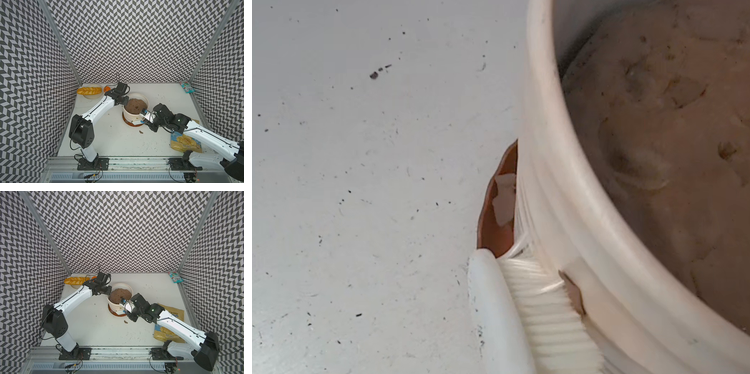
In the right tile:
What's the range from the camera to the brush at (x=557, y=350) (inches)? Close to 4.7 in.
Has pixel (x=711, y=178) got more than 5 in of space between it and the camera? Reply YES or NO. YES.
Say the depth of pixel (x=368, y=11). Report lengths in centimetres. Depth: 35.3 cm.
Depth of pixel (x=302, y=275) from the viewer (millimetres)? Its depth is about 273 mm.
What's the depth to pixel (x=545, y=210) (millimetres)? The depth is 137 mm.
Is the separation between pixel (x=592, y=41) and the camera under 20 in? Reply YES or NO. YES.
